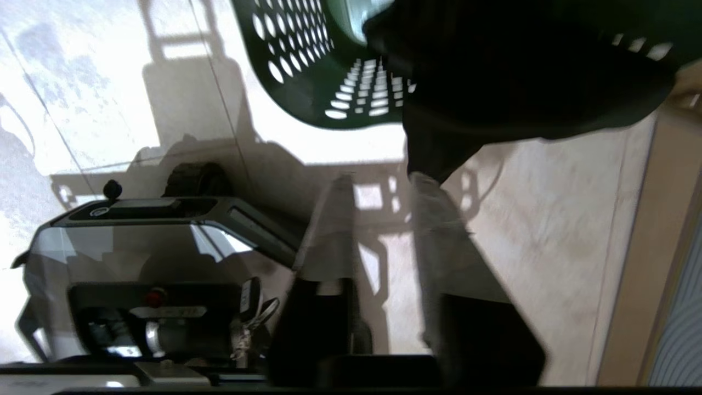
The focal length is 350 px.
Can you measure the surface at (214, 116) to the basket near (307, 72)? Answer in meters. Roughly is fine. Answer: 0.31 m
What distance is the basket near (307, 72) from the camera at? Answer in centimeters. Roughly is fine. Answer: 37 cm
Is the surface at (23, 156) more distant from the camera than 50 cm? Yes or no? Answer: Yes
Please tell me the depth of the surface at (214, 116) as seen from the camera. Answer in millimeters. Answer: 622 mm
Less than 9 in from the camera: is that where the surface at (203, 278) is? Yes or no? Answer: No
